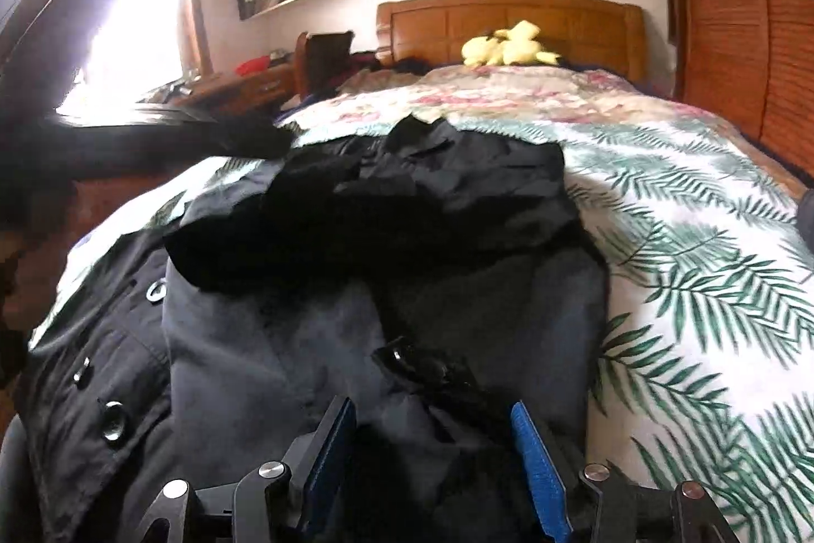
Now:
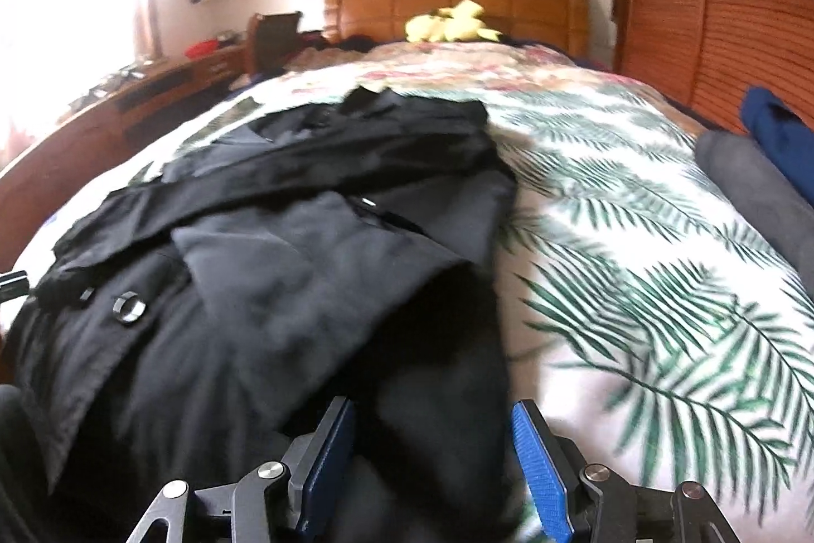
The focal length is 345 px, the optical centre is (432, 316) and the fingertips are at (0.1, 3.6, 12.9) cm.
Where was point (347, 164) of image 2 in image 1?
[389, 232]
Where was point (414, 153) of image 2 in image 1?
[473, 223]
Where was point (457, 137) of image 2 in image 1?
[531, 200]
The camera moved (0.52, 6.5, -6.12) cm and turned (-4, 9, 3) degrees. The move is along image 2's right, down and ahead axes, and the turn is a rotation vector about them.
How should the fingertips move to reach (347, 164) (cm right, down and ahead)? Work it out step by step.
In image 1: (389, 232)
Lens distortion: too large to triangulate
Estimated depth ≈ 24.9 cm
Right of the camera ≈ -6.7 cm
Down from the camera ≈ -12.0 cm
From the fingertips = (right, down, depth) - fingertips = (-6.7, -12.0, 24.9) - (0.1, 3.6, 12.9) = (-6.8, -15.6, 12.0) cm
If I closed now, would that point be between the fingertips? no
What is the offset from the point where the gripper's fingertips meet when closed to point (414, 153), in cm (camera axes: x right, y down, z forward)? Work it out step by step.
In image 1: (473, 223)
Lens distortion: too large to triangulate
Estimated depth ≈ 26.3 cm
Right of the camera ≈ -1.5 cm
Down from the camera ≈ -13.5 cm
From the fingertips = (right, down, depth) - fingertips = (-1.5, -13.5, 26.3) - (0.1, 3.6, 12.9) = (-1.6, -17.1, 13.4) cm
If I closed now, would that point be between the fingertips? no
